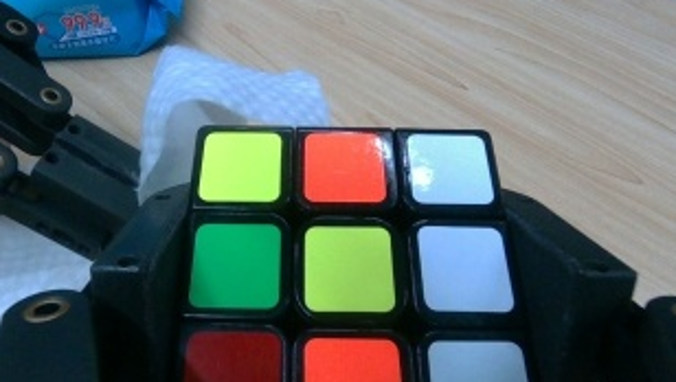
The spot at (369, 174) or the spot at (648, 207), farther from camera? the spot at (648, 207)
Could you figure out which of the spot at (402, 207) and the spot at (393, 97) is farther away? the spot at (393, 97)
Straight-line distance, the spot at (393, 97) to the spot at (556, 332)? approximately 21.0 centimetres
What distance separates the spot at (238, 152) from the camera? approximately 8.8 centimetres
